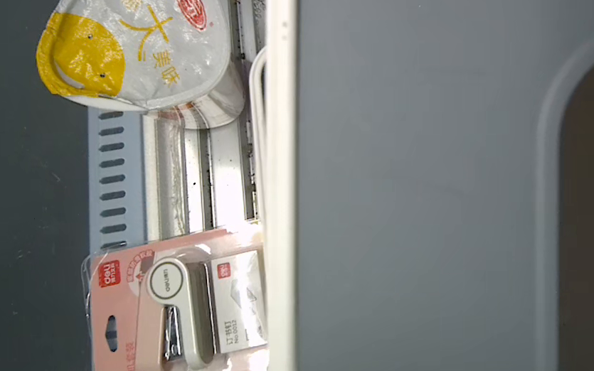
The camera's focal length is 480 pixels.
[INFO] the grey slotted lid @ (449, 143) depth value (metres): 0.075
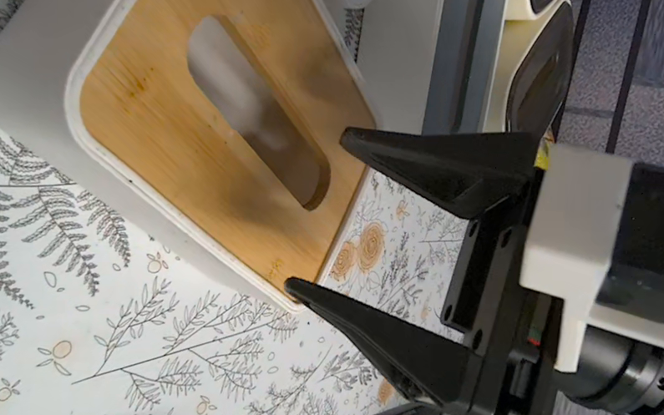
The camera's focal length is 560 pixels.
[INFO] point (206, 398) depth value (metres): 0.345
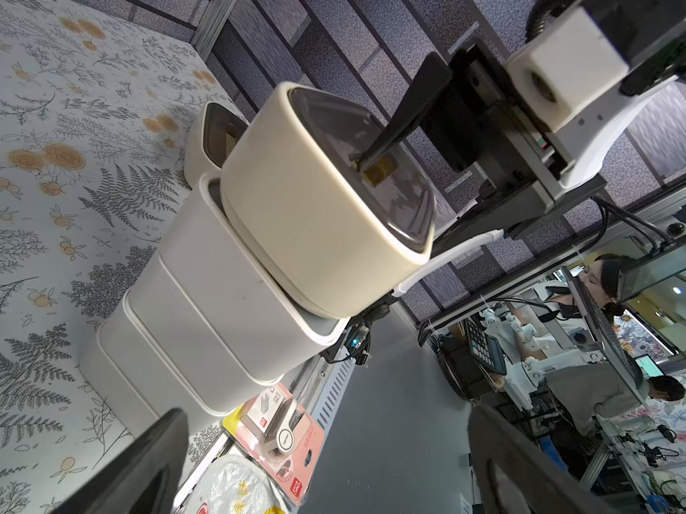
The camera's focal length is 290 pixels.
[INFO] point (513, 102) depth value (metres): 0.185
